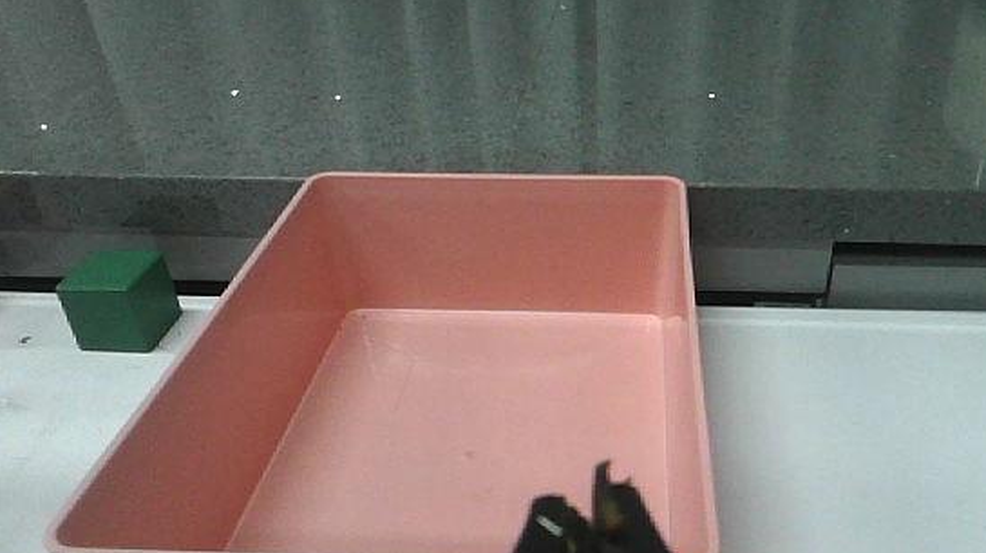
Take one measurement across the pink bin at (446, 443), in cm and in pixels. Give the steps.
True span: about 23.8 cm
Opposite edges: (113, 443), (708, 443)
Span in pixels = 708 - 113 = 595 px
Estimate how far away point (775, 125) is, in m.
0.661
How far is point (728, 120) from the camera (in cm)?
67.3
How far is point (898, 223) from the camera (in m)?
0.580
